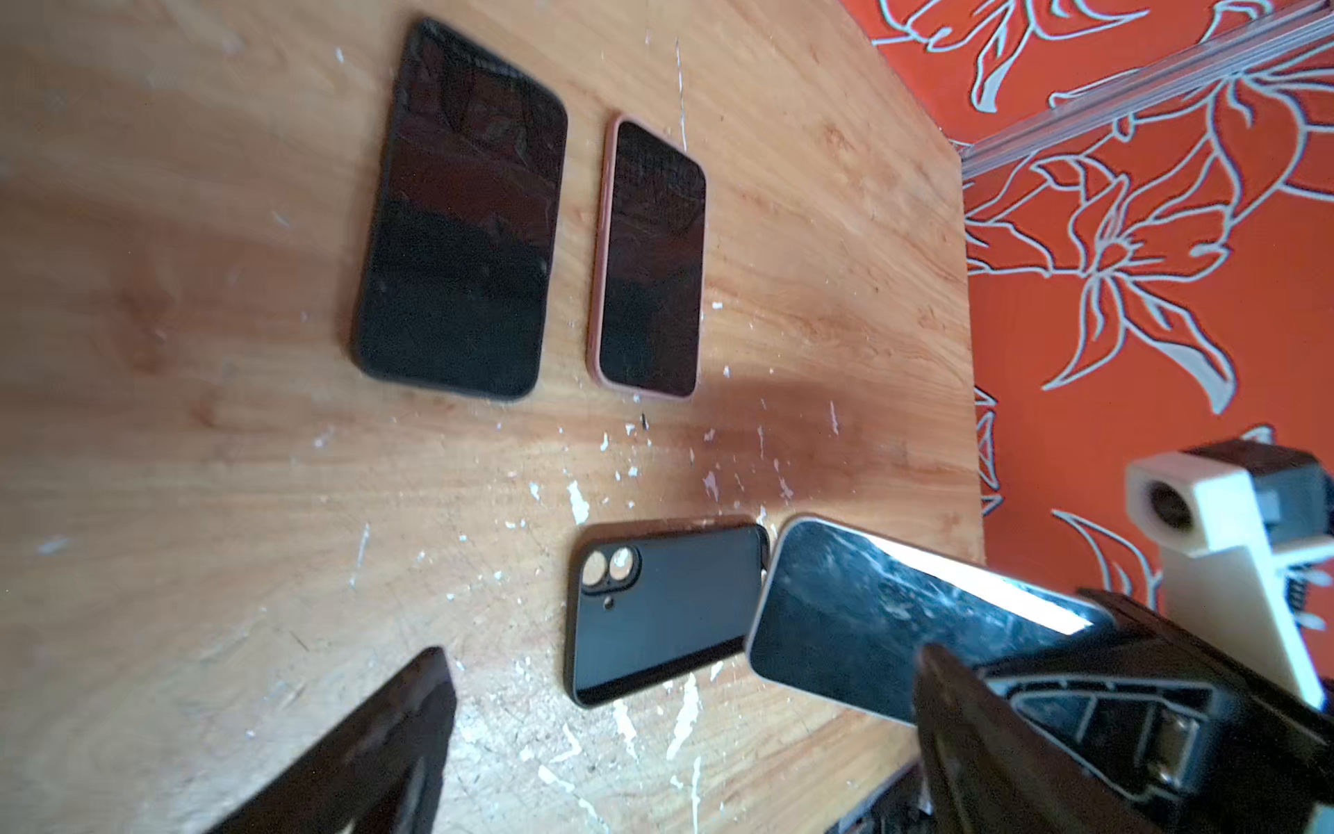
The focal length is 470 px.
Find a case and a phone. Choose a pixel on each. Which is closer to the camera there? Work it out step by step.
Case: pixel (665, 614), depth ~ 26.7 cm
Phone: pixel (888, 614), depth ~ 19.8 cm
Comparison: 19.8 < 26.7
Answer: phone
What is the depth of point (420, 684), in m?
0.083
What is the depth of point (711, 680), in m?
0.291
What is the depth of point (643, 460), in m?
0.271
